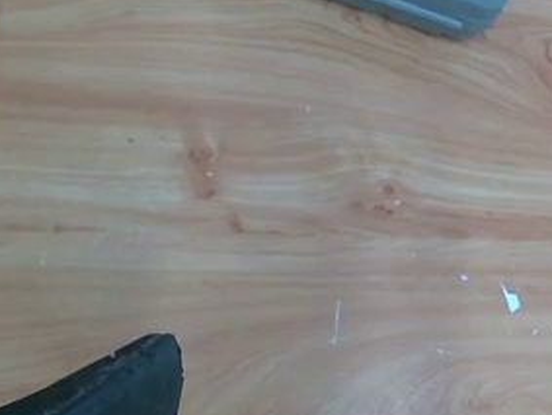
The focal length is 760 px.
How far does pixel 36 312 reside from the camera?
1.115 feet

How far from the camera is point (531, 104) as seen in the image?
0.41m

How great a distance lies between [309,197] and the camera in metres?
0.37

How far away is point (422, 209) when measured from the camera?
15.05 inches

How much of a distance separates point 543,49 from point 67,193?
263 mm

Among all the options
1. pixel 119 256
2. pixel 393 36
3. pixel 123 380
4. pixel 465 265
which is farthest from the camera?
pixel 393 36

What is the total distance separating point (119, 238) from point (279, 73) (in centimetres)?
11.2

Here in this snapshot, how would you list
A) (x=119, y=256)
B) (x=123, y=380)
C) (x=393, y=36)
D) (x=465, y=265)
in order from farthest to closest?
1. (x=393, y=36)
2. (x=465, y=265)
3. (x=119, y=256)
4. (x=123, y=380)

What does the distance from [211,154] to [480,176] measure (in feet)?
0.46

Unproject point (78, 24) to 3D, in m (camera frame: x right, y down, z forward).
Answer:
(-0.088, -0.083, 0.375)

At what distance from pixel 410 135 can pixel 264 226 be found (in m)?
0.09

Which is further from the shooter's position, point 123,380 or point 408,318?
point 408,318

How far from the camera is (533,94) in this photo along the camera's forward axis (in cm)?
41.1

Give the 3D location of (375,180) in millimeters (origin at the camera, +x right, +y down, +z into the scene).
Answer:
(50, -14, 382)

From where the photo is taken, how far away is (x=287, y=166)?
1.233ft

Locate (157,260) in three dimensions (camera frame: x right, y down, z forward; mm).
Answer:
(-52, 24, 354)

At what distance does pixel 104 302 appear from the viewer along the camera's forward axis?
34.6 cm

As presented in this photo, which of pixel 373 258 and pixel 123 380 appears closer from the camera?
pixel 123 380

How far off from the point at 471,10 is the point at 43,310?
0.24m

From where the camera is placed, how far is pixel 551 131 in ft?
1.33

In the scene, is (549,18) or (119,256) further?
(549,18)

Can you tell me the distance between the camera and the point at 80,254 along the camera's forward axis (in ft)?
1.15

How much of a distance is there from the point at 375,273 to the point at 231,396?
9.0cm
